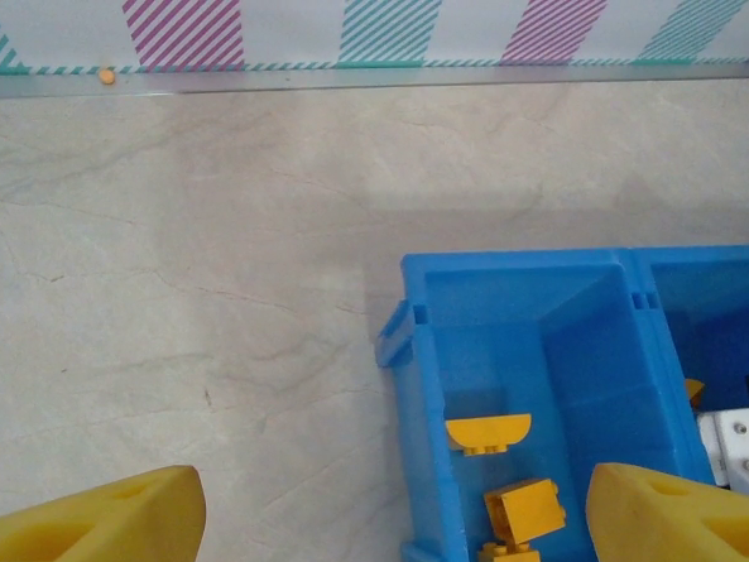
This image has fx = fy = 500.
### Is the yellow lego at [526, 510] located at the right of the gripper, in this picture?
Yes.

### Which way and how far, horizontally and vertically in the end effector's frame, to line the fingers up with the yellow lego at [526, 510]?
Right by 3.5 in; down by 7.6 in.

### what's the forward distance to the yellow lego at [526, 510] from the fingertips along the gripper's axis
6.5 in.

